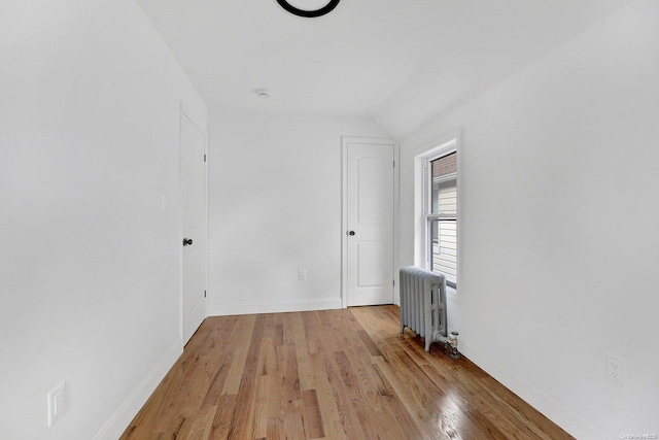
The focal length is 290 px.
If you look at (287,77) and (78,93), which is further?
(287,77)

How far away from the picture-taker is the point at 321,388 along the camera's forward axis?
190 cm

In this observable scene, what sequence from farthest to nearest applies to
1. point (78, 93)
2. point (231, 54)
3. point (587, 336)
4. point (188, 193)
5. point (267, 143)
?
point (267, 143) → point (188, 193) → point (231, 54) → point (587, 336) → point (78, 93)

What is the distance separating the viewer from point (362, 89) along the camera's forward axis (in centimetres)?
283

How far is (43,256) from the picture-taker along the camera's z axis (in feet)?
3.36

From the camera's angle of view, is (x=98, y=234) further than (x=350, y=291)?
No

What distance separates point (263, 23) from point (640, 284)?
240 centimetres

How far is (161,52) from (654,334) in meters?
3.08

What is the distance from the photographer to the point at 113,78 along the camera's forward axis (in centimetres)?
145

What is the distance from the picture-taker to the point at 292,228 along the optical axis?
3.47 meters

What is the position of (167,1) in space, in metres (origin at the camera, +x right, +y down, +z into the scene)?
(-0.93, -1.25, 1.65)

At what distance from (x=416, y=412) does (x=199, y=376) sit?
1.49 m

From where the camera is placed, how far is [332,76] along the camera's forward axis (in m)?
2.58

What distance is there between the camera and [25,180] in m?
0.95

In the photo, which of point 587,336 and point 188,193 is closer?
point 587,336

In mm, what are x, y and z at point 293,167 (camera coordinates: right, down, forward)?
(-427, -632, 3469)

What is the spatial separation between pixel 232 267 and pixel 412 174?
235 centimetres

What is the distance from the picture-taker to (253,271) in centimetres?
339

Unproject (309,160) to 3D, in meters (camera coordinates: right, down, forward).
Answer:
(-0.24, -0.73, 3.50)

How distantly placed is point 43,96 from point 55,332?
0.86 meters

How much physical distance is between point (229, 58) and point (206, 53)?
6.4 inches

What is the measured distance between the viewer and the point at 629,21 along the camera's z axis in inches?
49.1

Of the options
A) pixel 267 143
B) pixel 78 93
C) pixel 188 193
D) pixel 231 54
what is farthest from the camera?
pixel 267 143
